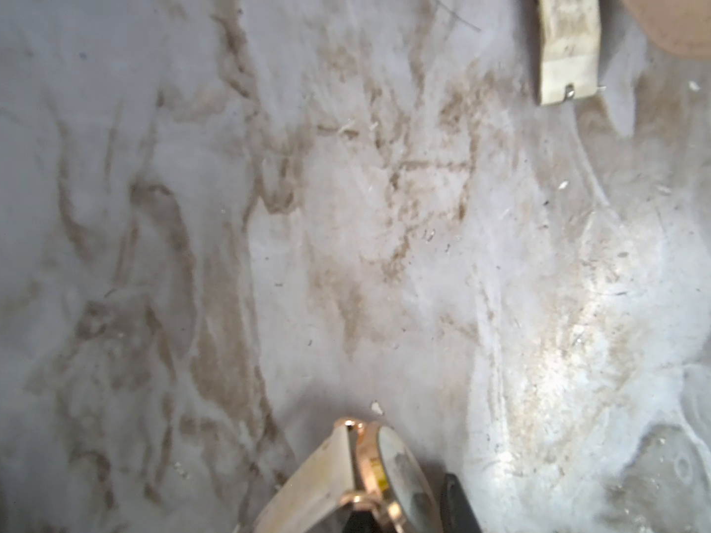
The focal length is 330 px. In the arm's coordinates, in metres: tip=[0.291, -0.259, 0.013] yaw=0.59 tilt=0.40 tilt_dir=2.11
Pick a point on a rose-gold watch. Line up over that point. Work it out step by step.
Rose-gold watch: at (398, 491)
Spot straight below the gripper: (405, 495)
Error right in the image ≈ -0.002 m
Error up in the image ≈ 0.013 m
Image right, in the arm's axes = (cos(yaw), sin(yaw)) = (cos(0.59), sin(0.59)) = (0.831, 0.556)
Image up, in the arm's axes = (-sin(yaw), cos(yaw)) = (-0.556, 0.831)
Move = error right · image right + error up · image up = -0.002 · (0.831, 0.556) + 0.013 · (-0.556, 0.831) = (-0.009, 0.010) m
Target = tip + move = (0.291, -0.259) + (-0.009, 0.010) = (0.282, -0.249) m
Distance to move = √((-0.009)² + 0.010²) = 0.013 m
Lined up already (within 0.02 m)? 0.013 < 0.02, so yes
